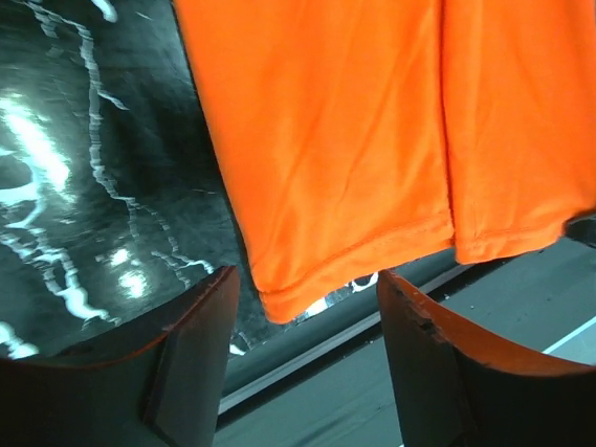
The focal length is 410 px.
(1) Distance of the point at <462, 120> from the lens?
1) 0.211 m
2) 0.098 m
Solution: 1
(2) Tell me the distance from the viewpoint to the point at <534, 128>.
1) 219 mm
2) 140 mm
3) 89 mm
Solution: 1
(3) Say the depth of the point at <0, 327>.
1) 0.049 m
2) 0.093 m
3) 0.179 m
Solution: 3
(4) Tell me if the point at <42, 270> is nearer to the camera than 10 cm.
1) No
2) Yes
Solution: 1
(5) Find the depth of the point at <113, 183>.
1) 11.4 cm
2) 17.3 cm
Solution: 2
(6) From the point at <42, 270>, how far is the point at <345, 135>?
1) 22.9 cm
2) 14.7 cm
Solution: 2
